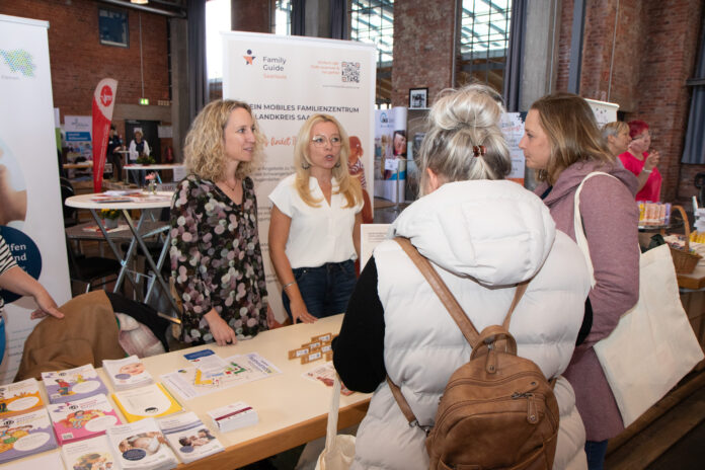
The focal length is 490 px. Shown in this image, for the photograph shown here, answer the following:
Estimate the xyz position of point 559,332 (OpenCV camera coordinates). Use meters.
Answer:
(0.39, 0.18, 0.92)

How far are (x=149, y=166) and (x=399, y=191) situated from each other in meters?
4.78

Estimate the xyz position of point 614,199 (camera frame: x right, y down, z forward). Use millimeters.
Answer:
(701, -96, 1308)

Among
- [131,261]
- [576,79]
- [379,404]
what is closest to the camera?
[379,404]

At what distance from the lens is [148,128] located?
13.9 m

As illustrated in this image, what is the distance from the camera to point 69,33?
39.9 feet

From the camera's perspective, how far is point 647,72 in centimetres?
1017

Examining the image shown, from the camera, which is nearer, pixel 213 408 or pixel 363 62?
pixel 213 408

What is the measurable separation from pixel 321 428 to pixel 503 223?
79cm

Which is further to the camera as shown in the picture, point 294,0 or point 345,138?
point 294,0

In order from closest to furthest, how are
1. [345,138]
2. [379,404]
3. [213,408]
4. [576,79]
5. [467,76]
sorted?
[379,404]
[213,408]
[345,138]
[576,79]
[467,76]

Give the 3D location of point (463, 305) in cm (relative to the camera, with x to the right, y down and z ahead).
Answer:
(19, 12, 84)

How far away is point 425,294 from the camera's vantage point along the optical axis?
2.71ft

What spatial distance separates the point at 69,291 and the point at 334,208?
79.5 inches

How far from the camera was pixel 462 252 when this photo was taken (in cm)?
79

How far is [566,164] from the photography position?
1.44 meters

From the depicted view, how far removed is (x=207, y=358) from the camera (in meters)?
1.58

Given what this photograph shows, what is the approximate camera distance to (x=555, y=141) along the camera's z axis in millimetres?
1448

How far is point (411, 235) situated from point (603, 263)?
70cm

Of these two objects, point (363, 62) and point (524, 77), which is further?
point (524, 77)

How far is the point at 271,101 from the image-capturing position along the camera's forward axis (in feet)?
10.4

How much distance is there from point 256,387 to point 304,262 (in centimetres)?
92

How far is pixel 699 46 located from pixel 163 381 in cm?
1219
